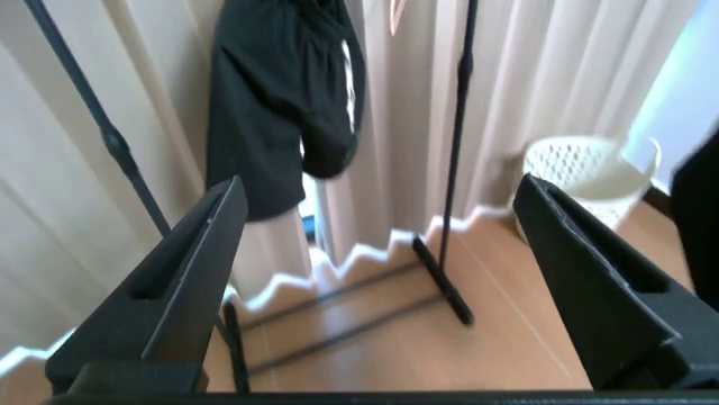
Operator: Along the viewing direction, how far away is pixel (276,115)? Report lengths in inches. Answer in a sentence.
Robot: The distance from the camera to pixel (276,115) is 24.2 inches.
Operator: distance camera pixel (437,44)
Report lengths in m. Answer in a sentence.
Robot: The depth of pixel (437,44) is 0.972 meters.
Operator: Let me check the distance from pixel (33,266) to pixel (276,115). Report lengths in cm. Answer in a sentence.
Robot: Measured point to point, pixel (33,266) and pixel (276,115) are 93.1 centimeters apart.
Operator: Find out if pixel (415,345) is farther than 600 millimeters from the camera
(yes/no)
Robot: Yes
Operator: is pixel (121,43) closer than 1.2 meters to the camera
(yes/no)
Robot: Yes
